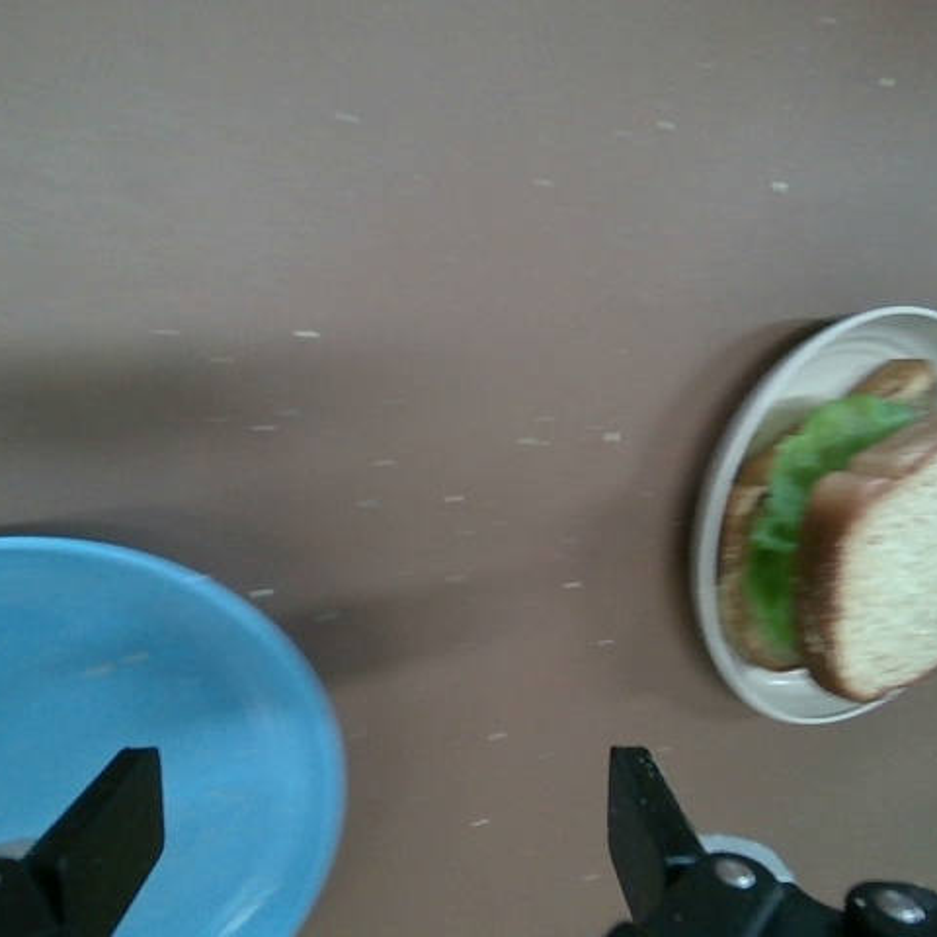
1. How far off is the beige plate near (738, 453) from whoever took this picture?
313 millimetres
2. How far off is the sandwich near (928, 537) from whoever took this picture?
285 millimetres
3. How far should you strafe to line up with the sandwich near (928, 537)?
197 millimetres to the right
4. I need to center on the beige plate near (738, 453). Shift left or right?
Right
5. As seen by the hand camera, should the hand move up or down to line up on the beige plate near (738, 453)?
Up
